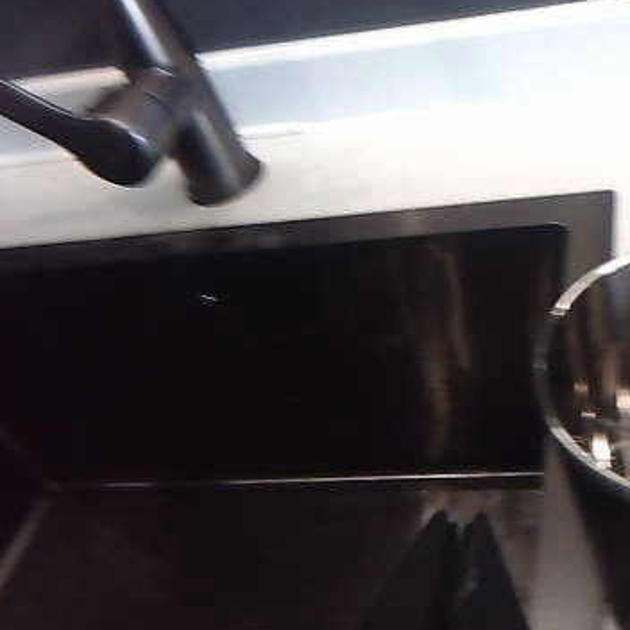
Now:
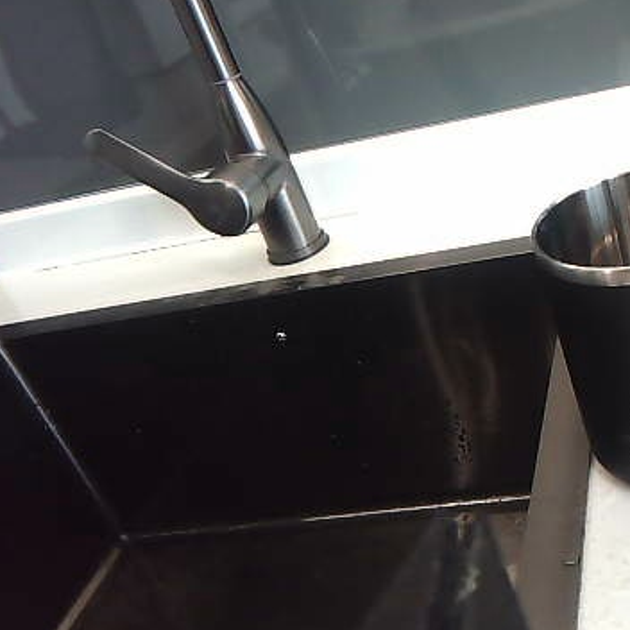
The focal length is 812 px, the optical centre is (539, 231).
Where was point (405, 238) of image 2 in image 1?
[359, 178]
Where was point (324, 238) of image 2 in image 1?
[260, 170]
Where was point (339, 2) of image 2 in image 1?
out of view
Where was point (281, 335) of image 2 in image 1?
[209, 299]
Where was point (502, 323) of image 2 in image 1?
[479, 300]
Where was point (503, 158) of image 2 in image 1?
[483, 71]
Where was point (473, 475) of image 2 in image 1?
[450, 444]
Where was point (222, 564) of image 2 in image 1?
[163, 528]
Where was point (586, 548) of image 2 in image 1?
out of view
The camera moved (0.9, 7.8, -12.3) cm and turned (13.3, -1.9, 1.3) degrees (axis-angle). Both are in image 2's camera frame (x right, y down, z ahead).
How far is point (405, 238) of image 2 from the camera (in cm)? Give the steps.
Same point in image 1: (359, 178)
Lens distortion: small
Without the rotation = (359, 178) rotated by (-13.3, 1.9, -1.3) degrees = (386, 371)
Disparity in y = 371 − 238 = 133 px
Pixels from centre = 371 − 231 = 140 px
Depth = (focal length × move down − pixels from centre × move ahead) ÷ disparity = (812 × 7.8 − 140 × (-12.3)) ÷ 133 = (6333.6 − (-1722)) ÷ 133 = 8055.6 ÷ 133 = 60.6 cm
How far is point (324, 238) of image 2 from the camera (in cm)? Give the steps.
Same point in image 1: (260, 170)
Lens distortion: small
Without the rotation = (260, 170) rotated by (-13.3, 1.9, -1.3) degrees = (288, 365)
Disparity in y = 365 − 238 = 127 px
Pixels from centre = 365 − 231 = 134 px
Depth = (focal length × move down − pixels from centre × move ahead) ÷ disparity = (812 × 7.8 − 134 × (-12.3)) ÷ 127 = (6333.6 − (-1648.2)) ÷ 127 = 7981.8 ÷ 127 = 62.8 cm
